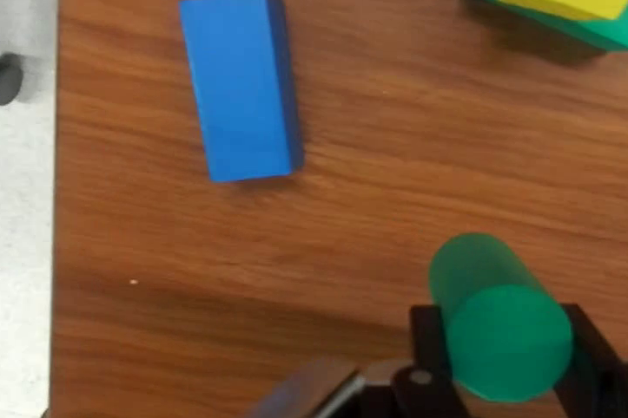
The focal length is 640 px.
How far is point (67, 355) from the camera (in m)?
0.273
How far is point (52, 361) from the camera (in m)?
0.275
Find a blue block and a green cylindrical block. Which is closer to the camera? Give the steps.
Blue block: pixel (233, 23), depth ≈ 19.9 cm
Green cylindrical block: pixel (506, 325), depth ≈ 14.3 cm
Depths: 14.3 < 19.9
Closer: green cylindrical block
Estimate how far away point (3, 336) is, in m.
1.102
